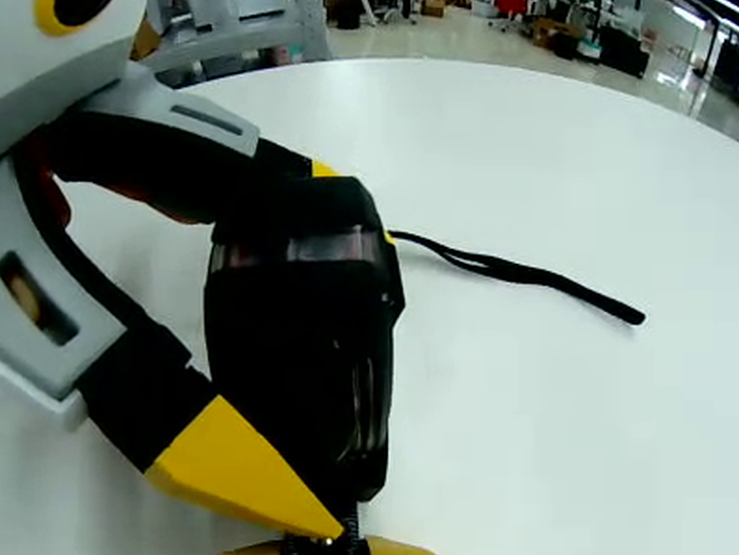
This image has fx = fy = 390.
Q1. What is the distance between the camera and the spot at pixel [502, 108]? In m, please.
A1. 0.336 m or so.

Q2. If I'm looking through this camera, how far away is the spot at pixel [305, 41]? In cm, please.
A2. The camera is 78.7 cm from the spot at pixel [305, 41].

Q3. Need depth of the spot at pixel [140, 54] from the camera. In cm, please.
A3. About 69.3 cm.

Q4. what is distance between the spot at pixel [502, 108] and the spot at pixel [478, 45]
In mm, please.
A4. Approximately 3537 mm.

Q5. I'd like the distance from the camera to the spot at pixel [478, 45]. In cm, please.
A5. Looks like 309.0 cm.

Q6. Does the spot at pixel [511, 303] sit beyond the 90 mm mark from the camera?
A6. Yes

